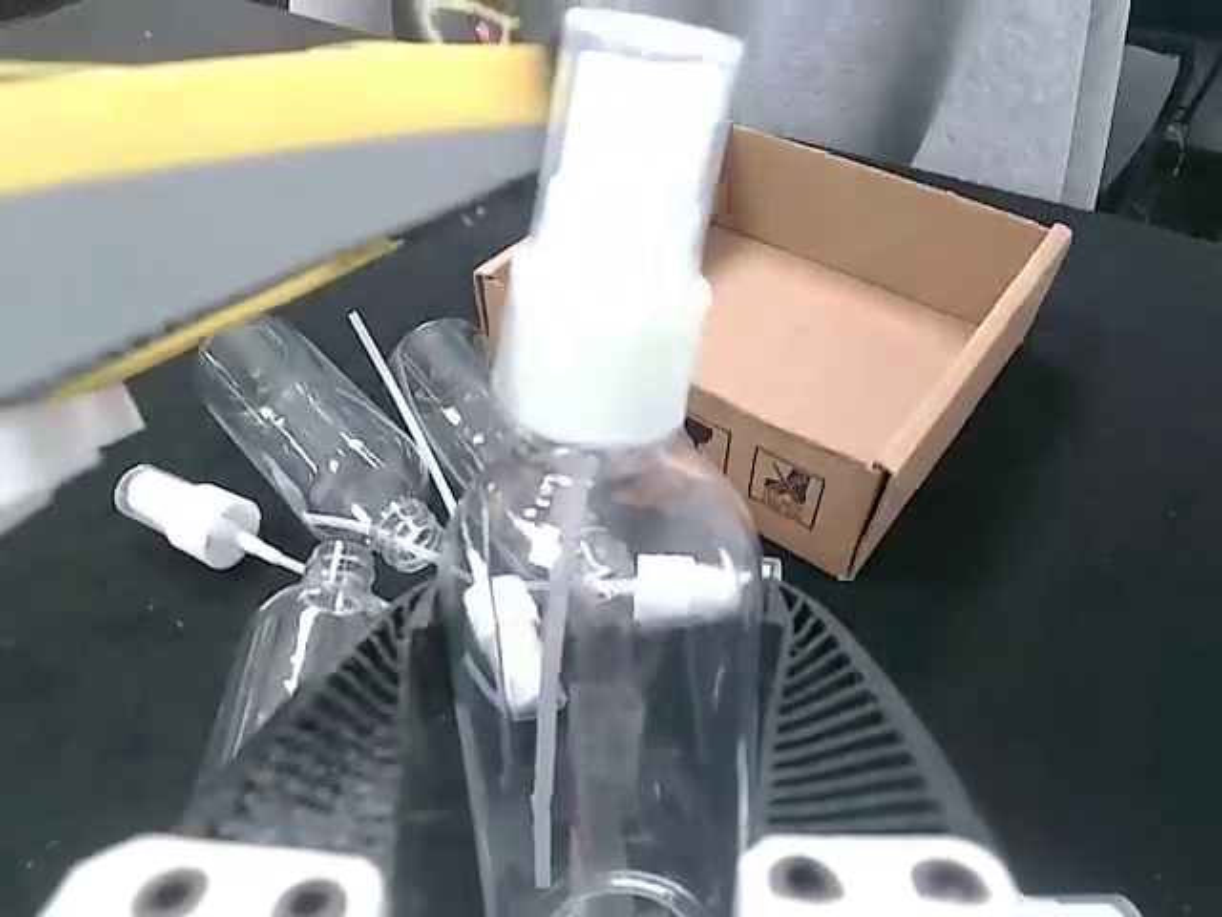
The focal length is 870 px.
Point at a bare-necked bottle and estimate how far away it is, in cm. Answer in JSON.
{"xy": [302, 631], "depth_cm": 22.6}
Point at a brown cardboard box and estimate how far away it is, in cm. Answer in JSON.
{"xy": [875, 295], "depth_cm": 35.6}
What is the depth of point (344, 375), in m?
0.29
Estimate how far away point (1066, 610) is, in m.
0.25
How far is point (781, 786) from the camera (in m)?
0.09
